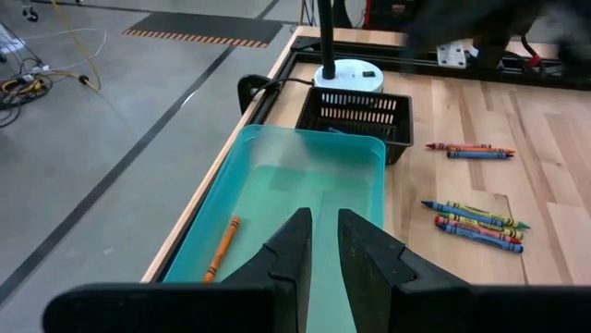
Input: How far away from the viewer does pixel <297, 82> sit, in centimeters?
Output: approximately 57.5 centimeters
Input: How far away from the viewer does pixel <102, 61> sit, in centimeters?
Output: approximately 246.7 centimeters
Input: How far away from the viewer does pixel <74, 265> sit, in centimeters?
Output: approximately 125.1 centimeters
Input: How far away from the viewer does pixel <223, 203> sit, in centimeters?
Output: approximately 36.2 centimeters
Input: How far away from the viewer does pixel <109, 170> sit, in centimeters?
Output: approximately 161.6 centimeters
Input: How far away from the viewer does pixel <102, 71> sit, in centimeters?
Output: approximately 235.1 centimeters
